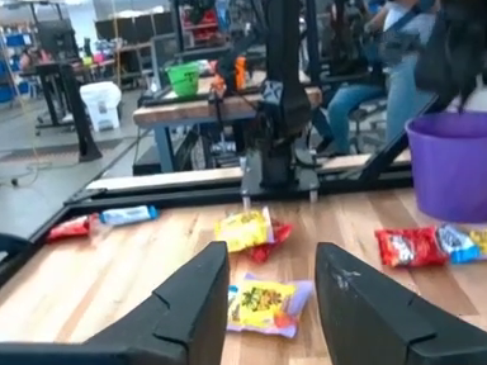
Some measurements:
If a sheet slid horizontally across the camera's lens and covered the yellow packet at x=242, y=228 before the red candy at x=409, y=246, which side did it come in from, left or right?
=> Left
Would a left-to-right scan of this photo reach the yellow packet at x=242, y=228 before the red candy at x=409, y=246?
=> Yes
